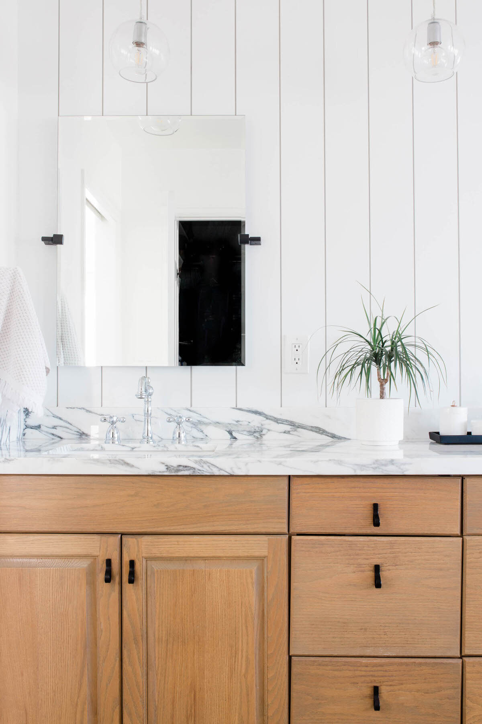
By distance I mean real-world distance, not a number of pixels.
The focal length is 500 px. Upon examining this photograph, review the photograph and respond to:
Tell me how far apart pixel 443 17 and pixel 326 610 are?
1.86 m

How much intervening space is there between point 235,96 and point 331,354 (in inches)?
36.3

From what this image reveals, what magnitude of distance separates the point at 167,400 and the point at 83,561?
0.61m

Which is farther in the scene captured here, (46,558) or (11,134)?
(11,134)

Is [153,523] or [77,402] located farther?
[77,402]

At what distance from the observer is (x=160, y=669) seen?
1.20m

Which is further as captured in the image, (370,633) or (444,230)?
(444,230)

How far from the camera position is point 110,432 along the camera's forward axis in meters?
1.57

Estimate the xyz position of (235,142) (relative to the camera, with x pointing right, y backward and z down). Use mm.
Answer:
(-17, -1662, -720)

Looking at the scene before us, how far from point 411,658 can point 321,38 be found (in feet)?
6.08

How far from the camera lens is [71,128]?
66.4 inches

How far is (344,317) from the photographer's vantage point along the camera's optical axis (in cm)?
169

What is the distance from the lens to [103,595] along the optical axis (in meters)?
1.20

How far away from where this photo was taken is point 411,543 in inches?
47.0

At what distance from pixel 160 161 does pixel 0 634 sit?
143 cm

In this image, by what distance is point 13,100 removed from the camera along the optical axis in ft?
5.51

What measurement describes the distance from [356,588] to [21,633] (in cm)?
80

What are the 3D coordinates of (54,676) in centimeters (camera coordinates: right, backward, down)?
(-44, -120, 75)

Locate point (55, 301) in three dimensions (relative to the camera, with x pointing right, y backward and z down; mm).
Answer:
(-626, -1706, -203)

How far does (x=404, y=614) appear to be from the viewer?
3.90 ft

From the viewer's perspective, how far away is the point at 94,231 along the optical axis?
1.68 m
